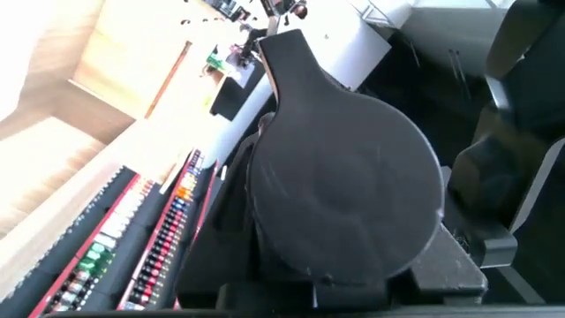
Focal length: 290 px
**Question:** camera distance: pixel column 538, row 121 less than pixel column 139, row 208? Answer yes or no.
**Answer:** Yes.

**Question:** Pixel column 482, row 181 — depth?
**Answer:** Somewhere near 8.1 inches.

**Question:** 80 inches: is pixel column 100, row 230 farther than that from the camera? Answer yes or no.
**Answer:** No.

**Question:** Figure out whether pixel column 498, row 234 or pixel column 129, row 162 is nearer the camera.
**Answer:** That would be pixel column 498, row 234.

**Question:** How far is pixel column 167, row 71 from me, looking through this camera?
**Answer:** 36.5 inches or so.

**Question:** How far is it from pixel column 129, row 162 over to pixel column 167, row 71?
**Answer:** Around 14.6 inches, point to point.

